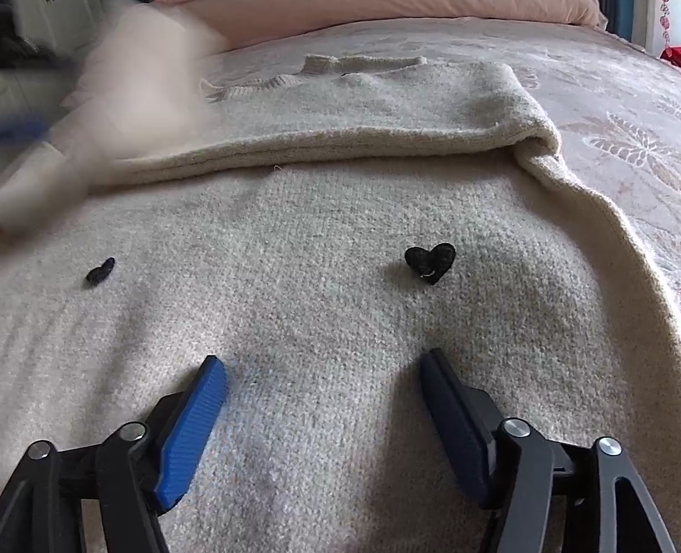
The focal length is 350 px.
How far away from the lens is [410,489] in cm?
8.3

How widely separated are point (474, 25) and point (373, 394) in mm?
890

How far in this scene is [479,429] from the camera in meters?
0.071

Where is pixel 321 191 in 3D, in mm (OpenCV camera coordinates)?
(-10, -46, 184)

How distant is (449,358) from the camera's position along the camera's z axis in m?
0.109

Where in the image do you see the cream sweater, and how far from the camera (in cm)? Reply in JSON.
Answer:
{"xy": [323, 290], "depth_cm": 13.7}

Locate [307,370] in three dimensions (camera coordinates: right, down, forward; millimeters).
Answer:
(-11, 32, 115)

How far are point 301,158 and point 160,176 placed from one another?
11.2 cm

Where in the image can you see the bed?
(661,150)

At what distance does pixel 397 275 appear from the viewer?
0.136 m

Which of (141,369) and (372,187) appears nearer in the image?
(141,369)

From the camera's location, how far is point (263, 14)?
26.83 inches

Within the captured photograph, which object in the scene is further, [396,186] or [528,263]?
[396,186]

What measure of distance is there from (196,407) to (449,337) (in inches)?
3.25

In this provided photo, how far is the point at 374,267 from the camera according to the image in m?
0.141

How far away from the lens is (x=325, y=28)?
721 mm

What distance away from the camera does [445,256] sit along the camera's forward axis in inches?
5.11

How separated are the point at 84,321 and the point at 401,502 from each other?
0.170 m

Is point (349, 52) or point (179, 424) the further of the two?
point (349, 52)
